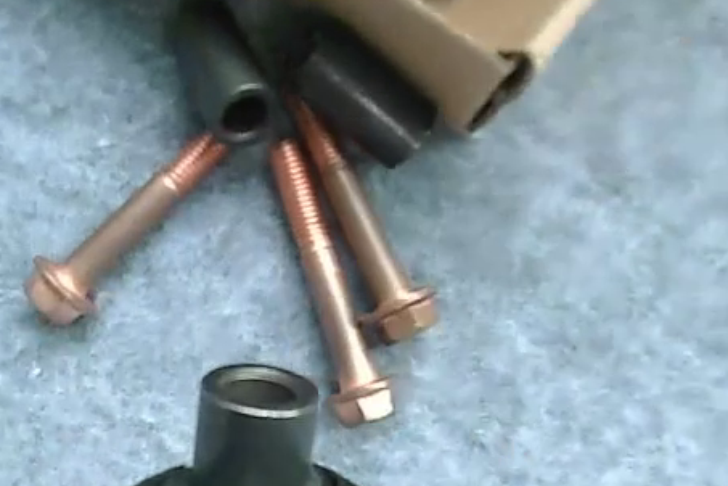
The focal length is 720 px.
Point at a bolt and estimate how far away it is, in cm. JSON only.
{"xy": [58, 288], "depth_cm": 18.0}
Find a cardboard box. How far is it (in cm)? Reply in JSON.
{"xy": [521, 10], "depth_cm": 14.4}
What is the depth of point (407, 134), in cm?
17.2
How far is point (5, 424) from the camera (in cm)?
19.9
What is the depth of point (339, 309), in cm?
18.2
